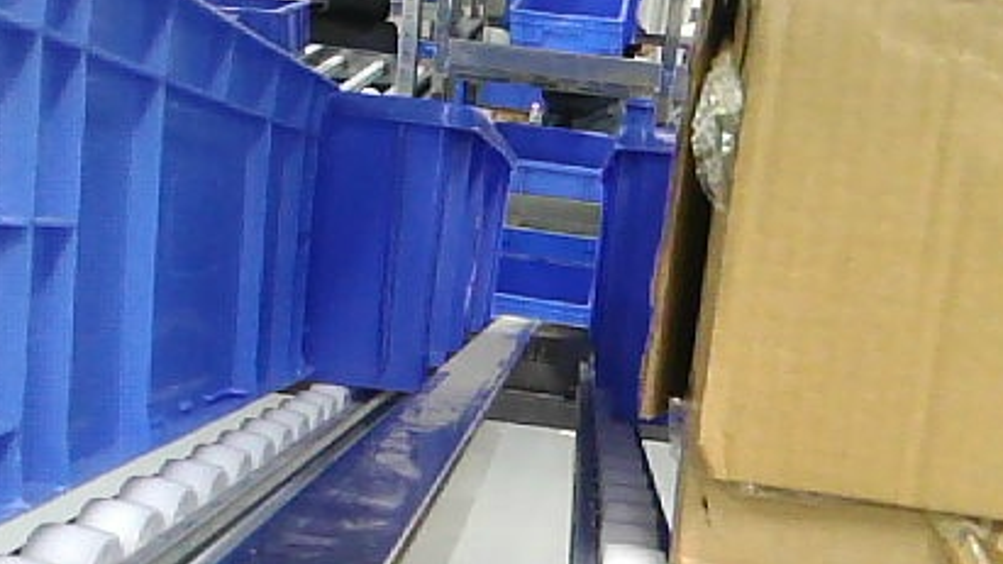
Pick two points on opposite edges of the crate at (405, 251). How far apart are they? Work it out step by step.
Real size ≈ 16.9 cm
Edges: (391, 387), (422, 100)
Size in the image = √((422 − 391)² + (387 − 100)²) = 289 px
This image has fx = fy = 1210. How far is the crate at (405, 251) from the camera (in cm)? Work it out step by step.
Distance = focal length × real size ÷ size in the image = 1210 × 16.9 ÷ 289 = 70.8 cm
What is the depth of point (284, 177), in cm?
60.9
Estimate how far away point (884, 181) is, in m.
0.378
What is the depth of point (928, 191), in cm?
37.6
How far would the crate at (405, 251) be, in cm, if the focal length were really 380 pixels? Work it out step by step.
Distance = focal length × real size ÷ size in the image = 380 × 16.9 ÷ 289 = 22.2 cm
